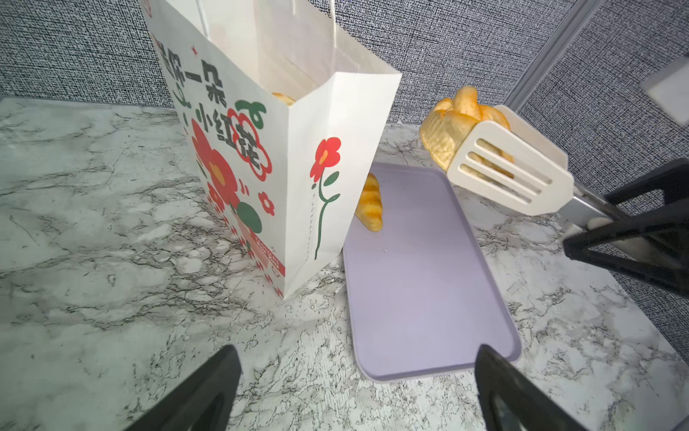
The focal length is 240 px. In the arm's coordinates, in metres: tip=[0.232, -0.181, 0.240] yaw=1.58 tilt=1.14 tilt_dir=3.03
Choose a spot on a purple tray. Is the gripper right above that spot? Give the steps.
Purple tray: at (427, 306)
Going straight down, the gripper lands at: (299, 401)
Gap right in the image ≈ 0.180 m
Gap up in the image ≈ 0.115 m
Image right, in the arm's axes = (cos(yaw), sin(yaw)) = (cos(1.58), sin(1.58)) = (-0.009, 1.000)
Image up, in the arm's axes = (-sin(yaw), cos(yaw)) = (-1.000, -0.009)
Move = gap right * image right + gap up * image up = 0.180 * (-0.009, 1.000) + 0.115 * (-1.000, -0.009) = (-0.117, 0.179) m
Target = tip + move = (0.232, -0.181) + (-0.117, 0.179) = (0.115, -0.002) m
Length of the move = sqrt((-0.117)^2 + 0.179^2) = 0.214 m
Lined up (within 0.02 m)? 0.214 >= 0.02, so no
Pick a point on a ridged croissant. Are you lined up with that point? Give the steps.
Ridged croissant: at (369, 207)
Going straight down, the gripper lands at: (299, 401)
Gap right in the image ≈ 0.083 m
Gap up in the image ≈ 0.257 m
Image right, in the arm's axes = (cos(yaw), sin(yaw)) = (cos(1.58), sin(1.58)) = (-0.009, 1.000)
Image up, in the arm's axes = (-sin(yaw), cos(yaw)) = (-1.000, -0.009)
Move = gap right * image right + gap up * image up = 0.083 * (-0.009, 1.000) + 0.257 * (-1.000, -0.009) = (-0.258, 0.081) m
Target = tip + move = (0.232, -0.181) + (-0.258, 0.081) = (-0.026, -0.100) m
Length of the move = sqrt((-0.258)^2 + 0.081^2) = 0.270 m
Lined up (within 0.02 m)? 0.270 >= 0.02, so no
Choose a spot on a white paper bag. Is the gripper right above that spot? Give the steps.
White paper bag: at (283, 159)
Going straight down, the gripper lands at: (299, 401)
Gap right in the image ≈ -0.044 m
Gap up in the image ≈ 0.106 m
Image right, in the arm's axes = (cos(yaw), sin(yaw)) = (cos(1.58), sin(1.58)) = (-0.009, 1.000)
Image up, in the arm's axes = (-sin(yaw), cos(yaw)) = (-1.000, -0.009)
Move = gap right * image right + gap up * image up = -0.044 * (-0.009, 1.000) + 0.106 * (-1.000, -0.009) = (-0.106, -0.045) m
Target = tip + move = (0.232, -0.181) + (-0.106, -0.045) = (0.126, -0.226) m
Length of the move = sqrt((-0.106)^2 + (-0.045)^2) = 0.115 m
Lined up (within 0.02 m)? 0.115 >= 0.02, so no
